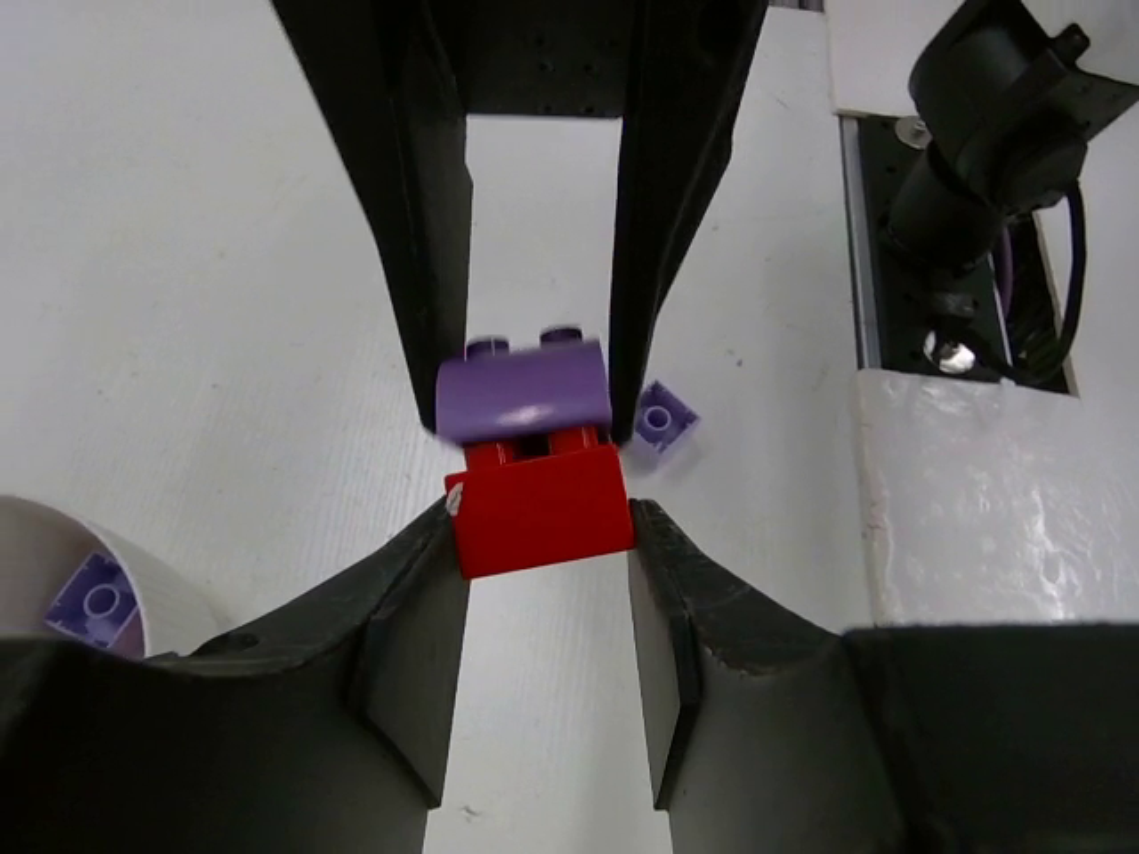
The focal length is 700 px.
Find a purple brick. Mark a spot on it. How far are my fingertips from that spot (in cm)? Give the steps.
Where the fingertips would meet: pixel (547, 513), depth ≈ 14.9 cm
Purple brick: pixel (93, 609), depth ≈ 27.6 cm
Ahead = object depth - fingertip depth = 27.6 - 14.9 = 12.7 cm
Right of the fingertips ≈ -18.7 cm
Down from the fingertips ≈ 5.3 cm
Total distance = sqrt(ahead^2 + right^2 + down^2) = sqrt(12.7^2 + (-18.7)^2 + 5.3^2) = 23.2 cm
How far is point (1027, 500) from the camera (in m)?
0.365
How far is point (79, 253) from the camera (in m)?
0.398
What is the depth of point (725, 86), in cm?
10.8
